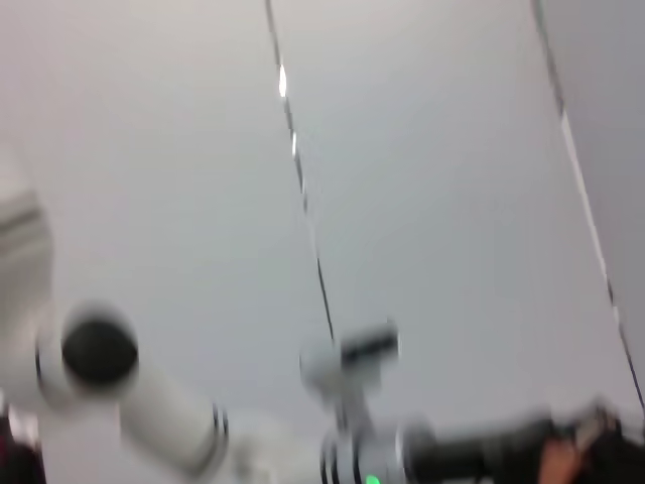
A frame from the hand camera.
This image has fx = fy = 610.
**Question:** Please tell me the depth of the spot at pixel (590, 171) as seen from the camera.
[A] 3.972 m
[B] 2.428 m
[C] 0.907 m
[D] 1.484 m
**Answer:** [C] 0.907 m

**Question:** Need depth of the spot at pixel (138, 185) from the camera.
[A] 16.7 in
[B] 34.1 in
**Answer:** [B] 34.1 in

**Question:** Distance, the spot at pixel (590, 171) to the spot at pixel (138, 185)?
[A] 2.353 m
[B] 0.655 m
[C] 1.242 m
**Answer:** [B] 0.655 m

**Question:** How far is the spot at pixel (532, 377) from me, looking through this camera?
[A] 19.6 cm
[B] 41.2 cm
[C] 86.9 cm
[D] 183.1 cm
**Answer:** [C] 86.9 cm

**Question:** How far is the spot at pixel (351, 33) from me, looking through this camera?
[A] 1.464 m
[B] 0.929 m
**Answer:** [B] 0.929 m

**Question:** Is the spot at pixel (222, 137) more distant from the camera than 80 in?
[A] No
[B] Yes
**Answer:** [A] No

